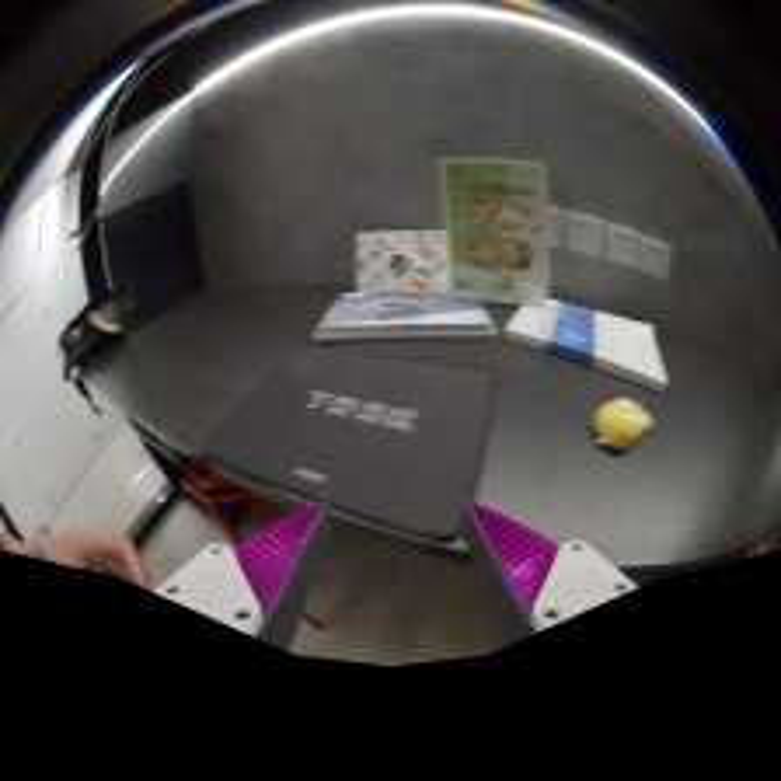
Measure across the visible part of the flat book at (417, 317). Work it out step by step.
Real size ~ 27.4 cm
Edge pixels: (325, 317), (486, 317)
Size in pixels = 486 - 325 = 161 px
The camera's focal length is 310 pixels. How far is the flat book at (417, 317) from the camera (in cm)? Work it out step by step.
Distance = focal length * real size / size in pixels = 310 * 27.4 / 161 = 52.8 cm
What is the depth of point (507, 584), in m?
0.08
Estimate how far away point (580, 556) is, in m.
0.08
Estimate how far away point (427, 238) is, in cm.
56.9
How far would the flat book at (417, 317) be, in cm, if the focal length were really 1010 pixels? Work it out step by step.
Distance = focal length * real size / size in pixels = 1010 * 27.4 / 161 = 171.9 cm
